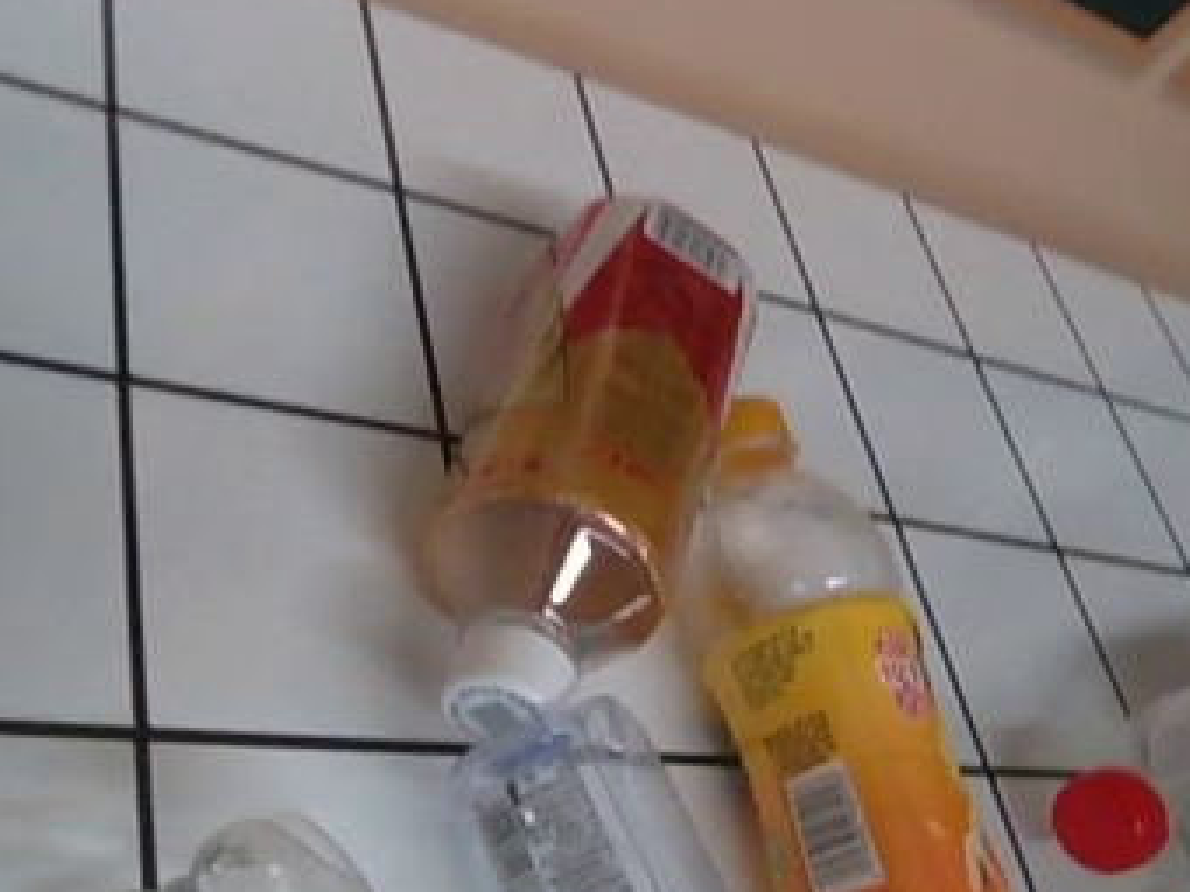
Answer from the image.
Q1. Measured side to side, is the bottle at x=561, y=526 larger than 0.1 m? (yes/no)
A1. No.

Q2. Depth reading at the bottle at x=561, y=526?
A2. 0.344 m.

